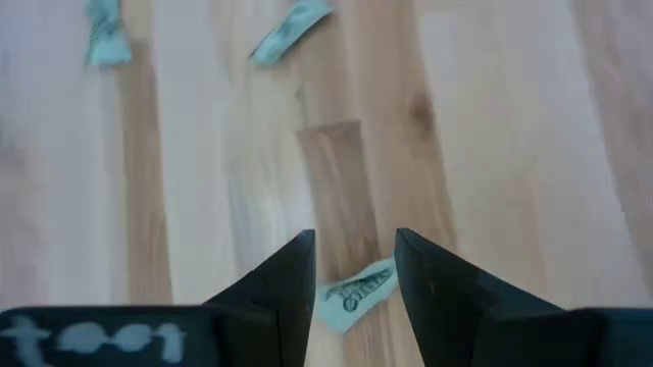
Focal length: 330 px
Operator: Is point (508, 24) nearer to the point the photo was taken from than point (114, 85)?
a. No b. Yes
Robot: b
Operator: What is the distance between point (114, 85) and point (70, 38), measured point to point?
a. 11.6 cm b. 5.3 cm
Robot: b
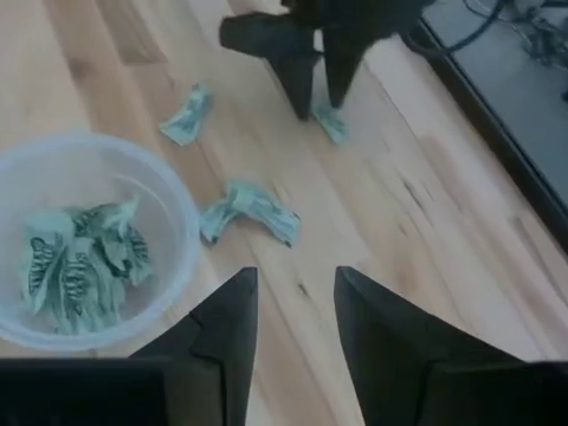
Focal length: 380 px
Operator: Is point (282, 166) nearer to the point the photo was taken from than point (312, 354)?
a. No b. Yes
Robot: a
Operator: What is the distance between point (155, 284) and point (282, 166), measured point to point?
a. 29.8 cm b. 7.6 cm c. 3.9 cm d. 15.1 cm
Robot: d
